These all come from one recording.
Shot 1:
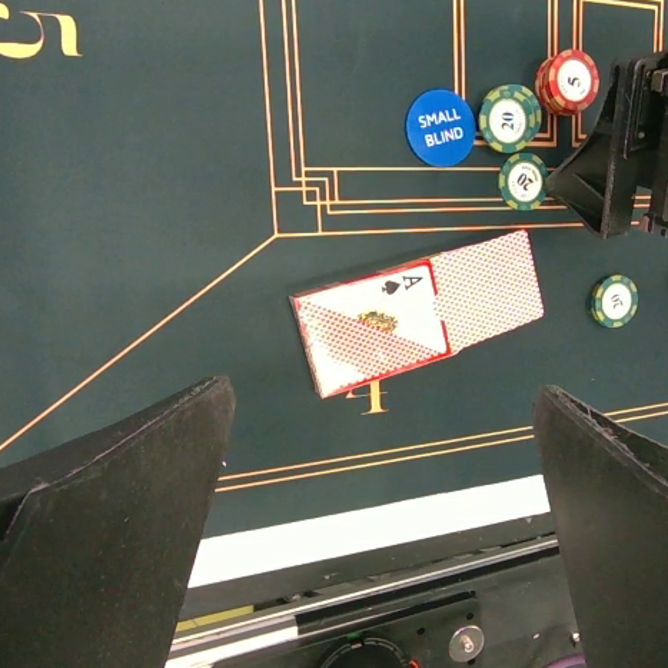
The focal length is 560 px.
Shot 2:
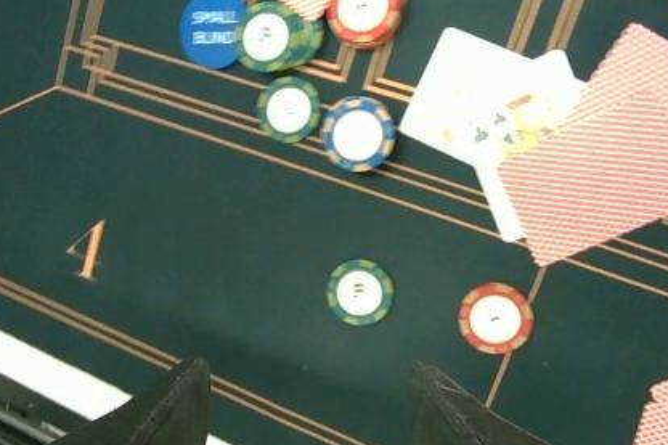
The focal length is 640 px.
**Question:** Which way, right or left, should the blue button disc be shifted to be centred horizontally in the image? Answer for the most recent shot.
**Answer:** right

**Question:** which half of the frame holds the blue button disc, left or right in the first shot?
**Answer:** right

